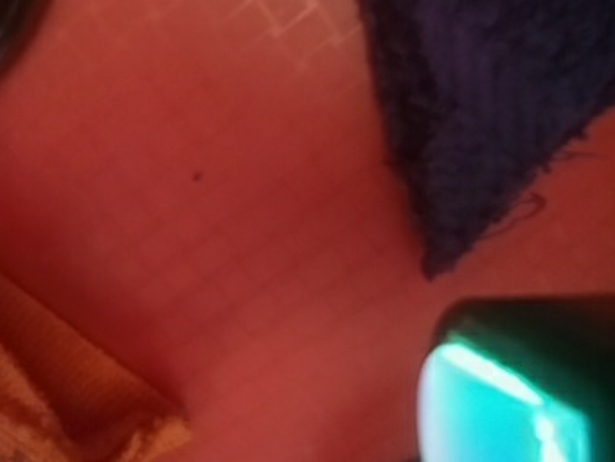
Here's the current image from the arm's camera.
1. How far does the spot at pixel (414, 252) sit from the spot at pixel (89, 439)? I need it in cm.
7.9 cm
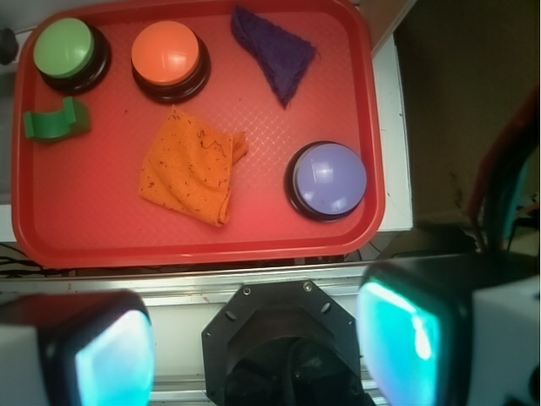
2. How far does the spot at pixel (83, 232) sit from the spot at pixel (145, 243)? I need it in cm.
6.9 cm
